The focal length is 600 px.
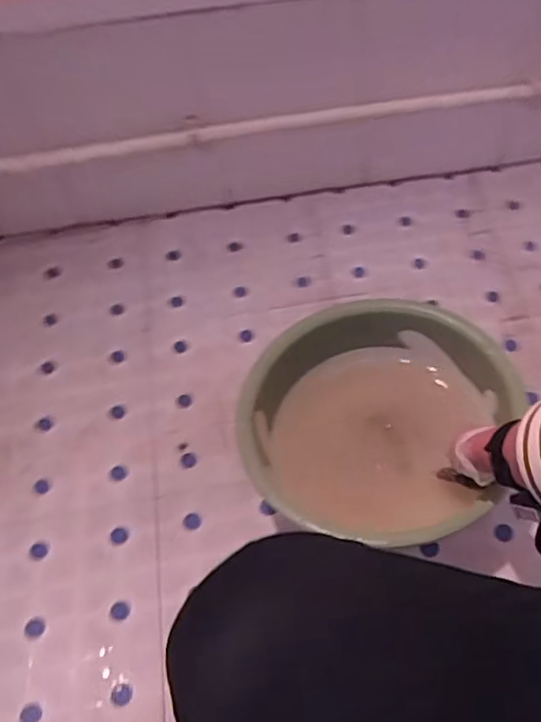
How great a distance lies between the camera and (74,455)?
0.935 m

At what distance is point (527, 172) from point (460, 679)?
1076 mm

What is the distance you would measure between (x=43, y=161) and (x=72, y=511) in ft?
1.756

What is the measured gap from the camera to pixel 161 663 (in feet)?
2.350

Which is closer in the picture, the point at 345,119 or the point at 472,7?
the point at 472,7

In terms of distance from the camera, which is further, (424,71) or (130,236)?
(130,236)

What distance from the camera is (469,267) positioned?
102.2 centimetres

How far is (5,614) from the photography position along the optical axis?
2.601ft

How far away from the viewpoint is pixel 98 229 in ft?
3.983

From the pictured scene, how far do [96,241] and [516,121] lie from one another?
766mm

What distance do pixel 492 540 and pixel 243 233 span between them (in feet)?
2.329

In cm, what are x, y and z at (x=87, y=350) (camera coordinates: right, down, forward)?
(-27.3, 0.3, 105.5)

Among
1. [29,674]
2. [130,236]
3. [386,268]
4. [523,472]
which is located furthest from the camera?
[130,236]

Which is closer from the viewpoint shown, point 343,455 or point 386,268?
point 343,455

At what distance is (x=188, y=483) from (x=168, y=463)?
0.050 metres

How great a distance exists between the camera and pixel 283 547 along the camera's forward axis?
357 mm

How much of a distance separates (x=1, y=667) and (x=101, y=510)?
0.221m

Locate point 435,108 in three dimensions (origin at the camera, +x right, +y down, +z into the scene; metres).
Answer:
(0.287, -0.401, 1.059)

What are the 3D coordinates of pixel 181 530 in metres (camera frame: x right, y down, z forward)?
(-0.114, 0.238, 0.823)

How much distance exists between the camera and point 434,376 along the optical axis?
0.837m

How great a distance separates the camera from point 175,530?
826 millimetres

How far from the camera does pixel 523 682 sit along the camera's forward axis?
0.305 m

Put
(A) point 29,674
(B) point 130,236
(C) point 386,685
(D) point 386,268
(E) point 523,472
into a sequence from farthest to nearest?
(B) point 130,236 → (D) point 386,268 → (A) point 29,674 → (E) point 523,472 → (C) point 386,685
